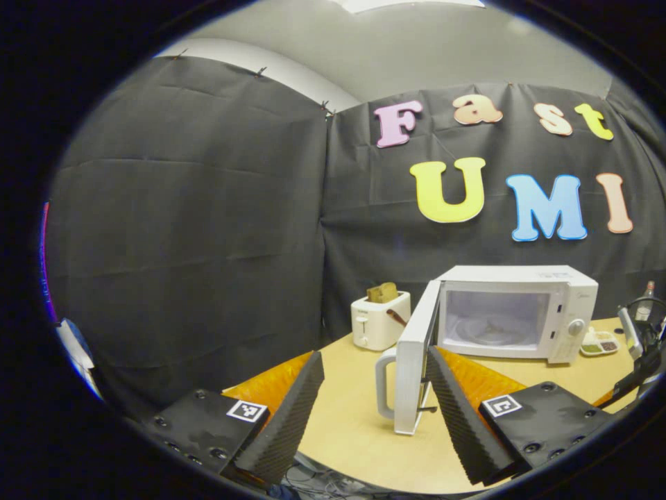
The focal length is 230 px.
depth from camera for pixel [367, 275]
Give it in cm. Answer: about 109.6cm
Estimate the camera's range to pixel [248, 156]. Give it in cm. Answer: about 89.5cm
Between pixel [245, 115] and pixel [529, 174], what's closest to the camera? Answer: pixel [529, 174]
